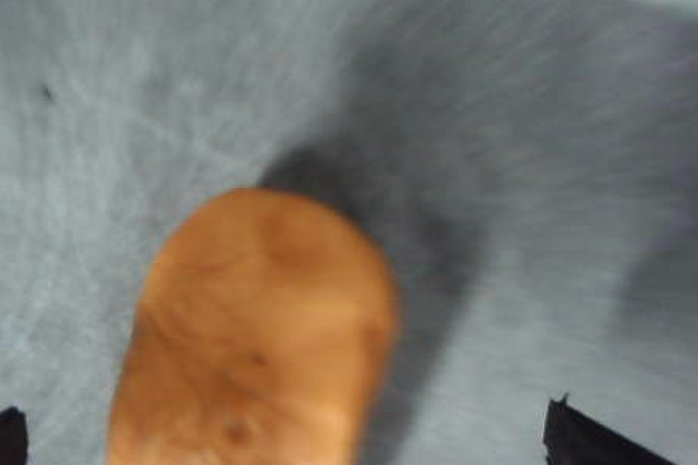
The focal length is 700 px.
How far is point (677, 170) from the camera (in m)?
0.141
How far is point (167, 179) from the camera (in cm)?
17.2
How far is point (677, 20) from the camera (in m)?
0.136
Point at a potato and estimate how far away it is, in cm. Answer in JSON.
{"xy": [244, 400], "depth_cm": 12.5}
